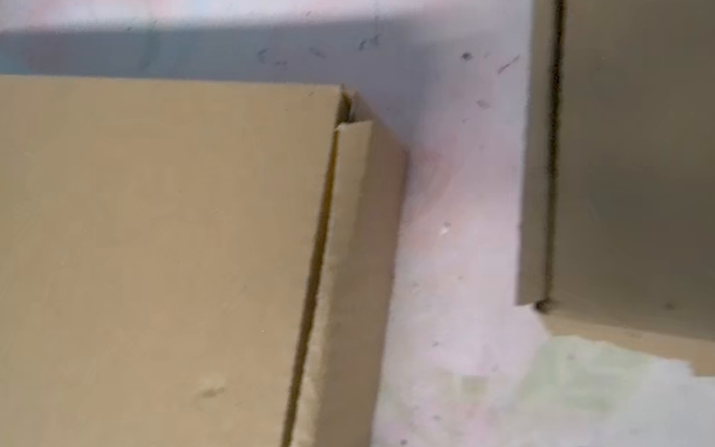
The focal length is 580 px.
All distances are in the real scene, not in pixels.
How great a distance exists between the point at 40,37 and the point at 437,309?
0.29m

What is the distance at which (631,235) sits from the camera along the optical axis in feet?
0.50

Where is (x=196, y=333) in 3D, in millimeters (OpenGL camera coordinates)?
(-56, -35, -206)

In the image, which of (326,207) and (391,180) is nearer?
(326,207)

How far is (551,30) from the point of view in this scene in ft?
0.54

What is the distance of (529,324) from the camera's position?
21.1cm

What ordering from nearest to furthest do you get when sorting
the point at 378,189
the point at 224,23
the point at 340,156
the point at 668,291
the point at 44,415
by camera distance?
the point at 668,291
the point at 340,156
the point at 378,189
the point at 44,415
the point at 224,23

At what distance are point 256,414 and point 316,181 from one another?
0.236ft

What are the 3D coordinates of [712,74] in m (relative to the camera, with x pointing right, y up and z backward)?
(0.090, 0.036, -0.145)

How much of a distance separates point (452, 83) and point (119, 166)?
13.8 cm

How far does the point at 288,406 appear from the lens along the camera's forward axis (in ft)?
0.62

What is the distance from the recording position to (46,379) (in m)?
0.23

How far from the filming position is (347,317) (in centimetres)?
19.6

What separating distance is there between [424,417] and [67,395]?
13.6cm

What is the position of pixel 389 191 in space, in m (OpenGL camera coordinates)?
(0.012, 0.012, -0.220)

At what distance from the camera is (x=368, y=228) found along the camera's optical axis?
205 millimetres

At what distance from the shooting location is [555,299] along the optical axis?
0.16m

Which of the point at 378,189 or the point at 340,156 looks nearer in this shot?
the point at 340,156

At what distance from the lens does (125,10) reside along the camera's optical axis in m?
0.32

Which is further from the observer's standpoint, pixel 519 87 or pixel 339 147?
pixel 519 87

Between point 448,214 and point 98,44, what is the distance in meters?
0.23

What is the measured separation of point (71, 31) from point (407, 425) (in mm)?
283

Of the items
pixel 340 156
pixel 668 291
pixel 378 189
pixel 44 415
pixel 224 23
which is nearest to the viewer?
pixel 668 291
